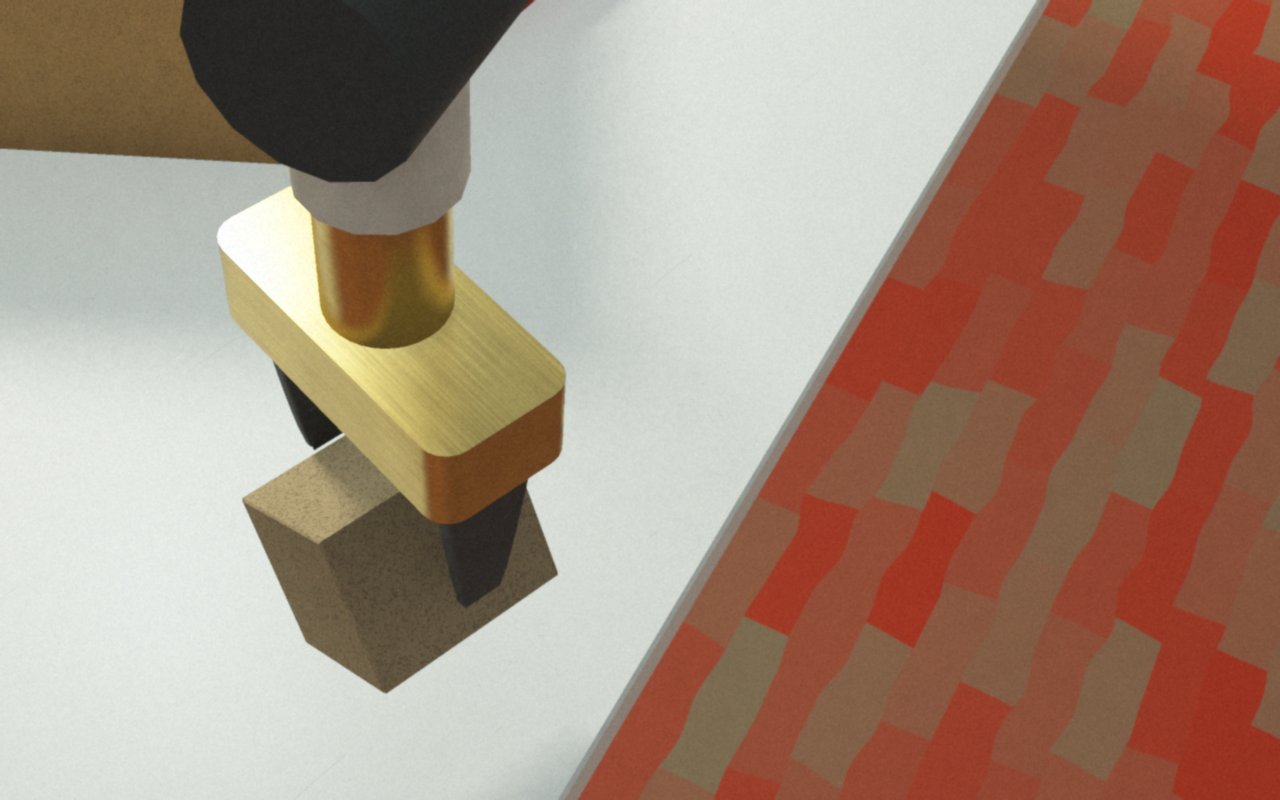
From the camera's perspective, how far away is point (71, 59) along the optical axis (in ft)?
3.243

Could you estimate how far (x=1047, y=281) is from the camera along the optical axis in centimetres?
225.5

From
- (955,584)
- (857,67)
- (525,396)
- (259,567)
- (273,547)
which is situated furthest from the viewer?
(955,584)

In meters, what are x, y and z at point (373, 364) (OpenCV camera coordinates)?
(-0.088, -0.012, 0.647)

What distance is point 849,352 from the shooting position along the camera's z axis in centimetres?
216.0

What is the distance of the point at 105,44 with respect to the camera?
98.1 centimetres

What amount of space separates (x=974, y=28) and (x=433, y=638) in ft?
1.944

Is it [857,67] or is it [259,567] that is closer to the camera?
[259,567]

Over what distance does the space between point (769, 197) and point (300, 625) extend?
15.79 inches

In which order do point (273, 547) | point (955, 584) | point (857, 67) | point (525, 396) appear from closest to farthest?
point (525, 396), point (273, 547), point (857, 67), point (955, 584)

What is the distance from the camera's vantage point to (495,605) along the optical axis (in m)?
0.766

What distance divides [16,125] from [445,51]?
0.562 m

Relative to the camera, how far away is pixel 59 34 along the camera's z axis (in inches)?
38.41

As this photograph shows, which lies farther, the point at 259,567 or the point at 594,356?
the point at 594,356

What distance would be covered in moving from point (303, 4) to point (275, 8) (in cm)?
1.0

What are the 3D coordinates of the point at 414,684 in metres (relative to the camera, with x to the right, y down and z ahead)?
(-0.099, 0.124, 0.853)

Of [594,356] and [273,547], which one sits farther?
[594,356]

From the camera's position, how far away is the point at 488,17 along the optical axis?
55.3 centimetres

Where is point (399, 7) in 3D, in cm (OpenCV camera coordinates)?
(-6.4, -10.4, 51.8)

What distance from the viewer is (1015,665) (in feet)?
6.300

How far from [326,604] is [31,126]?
0.410m

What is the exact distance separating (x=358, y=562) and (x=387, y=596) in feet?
0.066

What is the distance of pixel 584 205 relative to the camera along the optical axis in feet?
3.435
